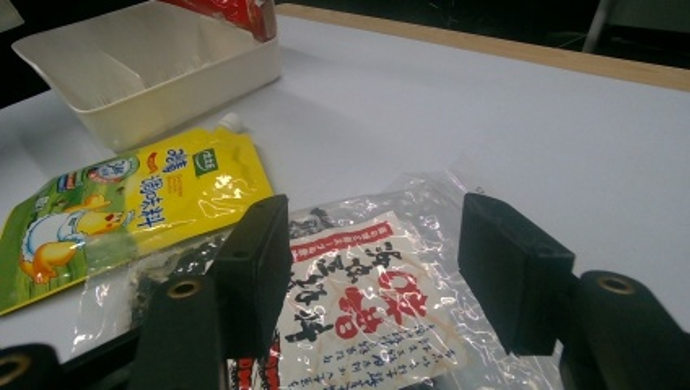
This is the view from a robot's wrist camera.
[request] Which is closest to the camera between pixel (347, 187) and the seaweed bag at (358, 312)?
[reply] The seaweed bag at (358, 312).
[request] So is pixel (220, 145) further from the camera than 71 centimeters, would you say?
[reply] No.
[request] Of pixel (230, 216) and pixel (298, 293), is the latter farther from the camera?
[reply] No.
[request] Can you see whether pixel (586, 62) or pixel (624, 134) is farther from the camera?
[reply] Pixel (586, 62).
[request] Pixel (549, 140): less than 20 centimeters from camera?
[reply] No.
